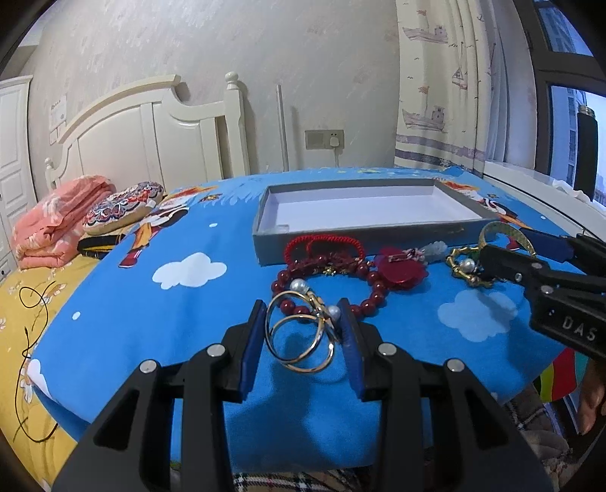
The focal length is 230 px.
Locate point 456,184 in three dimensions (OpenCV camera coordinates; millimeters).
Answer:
(376, -157, 462)

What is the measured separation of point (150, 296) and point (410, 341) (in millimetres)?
223

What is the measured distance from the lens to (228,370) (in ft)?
0.223

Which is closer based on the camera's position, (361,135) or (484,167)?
(484,167)

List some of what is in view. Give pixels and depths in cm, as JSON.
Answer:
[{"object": "blue cartoon cloth", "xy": [125, 314], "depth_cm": 16.4}]

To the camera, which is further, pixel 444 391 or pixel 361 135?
pixel 361 135

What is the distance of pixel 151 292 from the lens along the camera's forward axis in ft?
0.633

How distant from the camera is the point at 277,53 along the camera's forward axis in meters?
0.760

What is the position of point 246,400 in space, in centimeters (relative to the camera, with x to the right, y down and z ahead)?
(-3.0, 8.3, 10.6)

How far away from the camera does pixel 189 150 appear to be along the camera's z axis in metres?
0.921

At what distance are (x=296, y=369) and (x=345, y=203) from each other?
0.926 feet

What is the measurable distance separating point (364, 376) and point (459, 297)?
5.72 inches

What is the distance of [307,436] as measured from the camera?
0.286ft

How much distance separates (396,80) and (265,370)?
121.0 centimetres

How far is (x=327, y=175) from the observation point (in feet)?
1.720

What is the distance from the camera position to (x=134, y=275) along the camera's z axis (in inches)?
8.63

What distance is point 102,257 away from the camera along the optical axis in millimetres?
602

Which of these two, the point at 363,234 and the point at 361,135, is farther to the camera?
the point at 361,135
